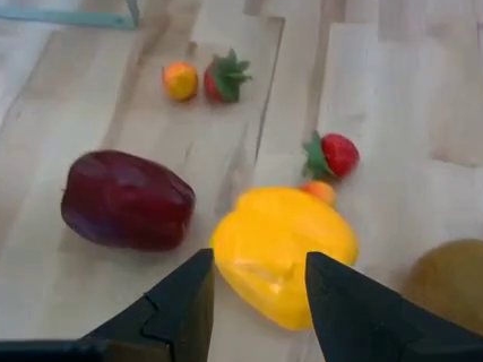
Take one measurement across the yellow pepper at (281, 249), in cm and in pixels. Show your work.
Real span ≈ 7.0 cm
Edges: (247, 301), (317, 198)
Apparent span = √((317 − 247)² + (301 − 198)²) = 125 px
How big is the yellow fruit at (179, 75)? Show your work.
Real span ≈ 3.1 cm
Edges: (179, 62), (179, 101)
Apparent span = 101 − 62 = 39 px
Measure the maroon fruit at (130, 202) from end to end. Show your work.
Real span ≈ 7.7 cm
Edges: (67, 187), (190, 218)
Apparent span = √((190 − 67)² + (218 − 187)²) = 127 px
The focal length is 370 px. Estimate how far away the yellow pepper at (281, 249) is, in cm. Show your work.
Depth = focal length × real span / apparent span = 370 × 7.0 / 125 = 20.7 cm
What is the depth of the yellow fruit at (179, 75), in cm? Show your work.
Depth = focal length × real span / apparent span = 370 × 3.1 / 39 = 29.4 cm
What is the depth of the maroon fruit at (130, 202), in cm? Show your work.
Depth = focal length × real span / apparent span = 370 × 7.7 / 127 = 22.4 cm
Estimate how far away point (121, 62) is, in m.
0.345
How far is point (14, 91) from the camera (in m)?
0.340
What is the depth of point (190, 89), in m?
0.310
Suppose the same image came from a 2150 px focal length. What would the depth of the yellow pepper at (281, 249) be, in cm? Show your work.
Depth = focal length × real span / apparent span = 2150 × 7.0 / 125 = 120.4 cm
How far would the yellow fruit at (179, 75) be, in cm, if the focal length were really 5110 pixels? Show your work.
Depth = focal length × real span / apparent span = 5110 × 3.1 / 39 = 406.2 cm
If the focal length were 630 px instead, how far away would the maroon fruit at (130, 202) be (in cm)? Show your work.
Depth = focal length × real span / apparent span = 630 × 7.7 / 127 = 38.2 cm
